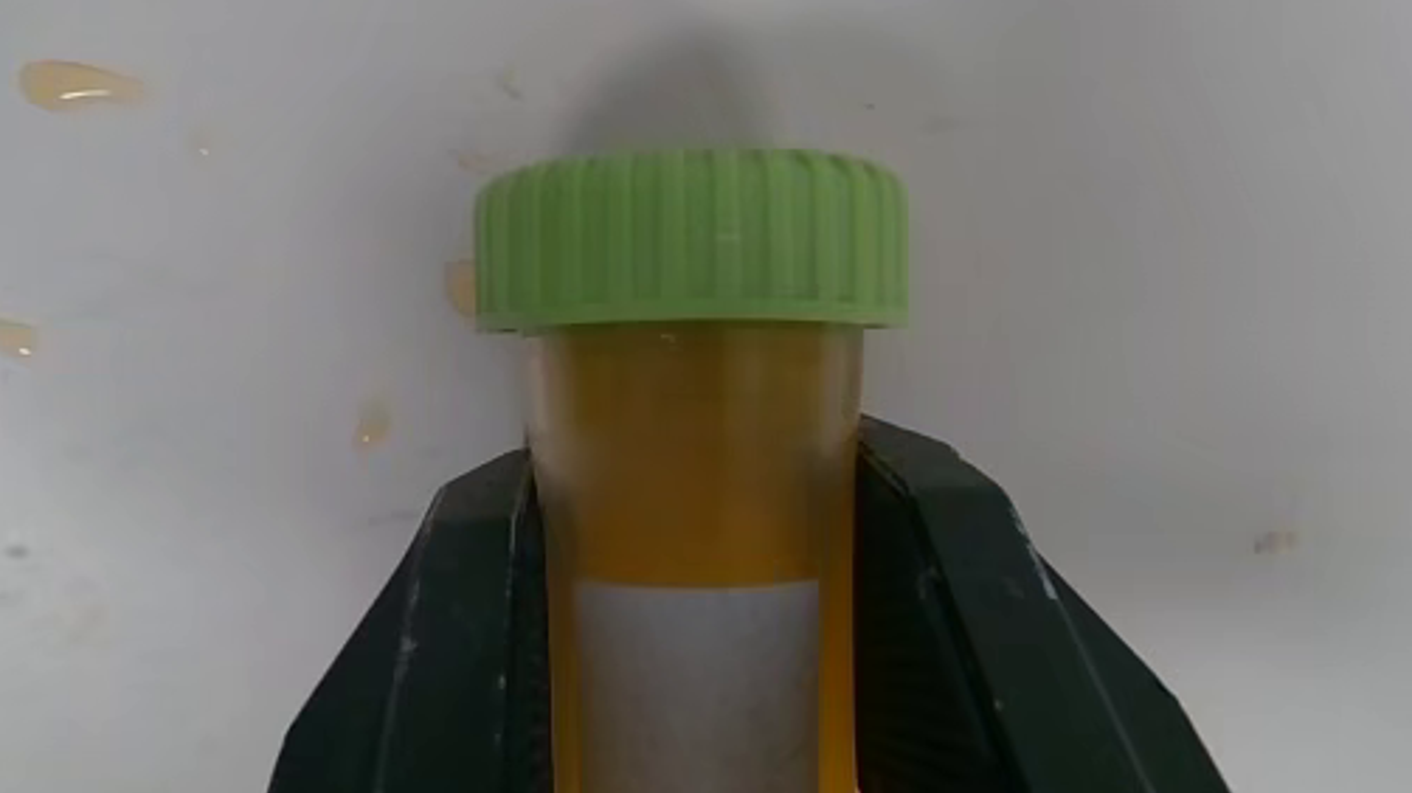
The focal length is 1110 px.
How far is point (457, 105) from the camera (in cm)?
11.1
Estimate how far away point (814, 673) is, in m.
0.085
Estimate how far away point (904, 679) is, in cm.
7.6
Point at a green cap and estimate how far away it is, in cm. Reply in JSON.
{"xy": [679, 234], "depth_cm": 7.8}
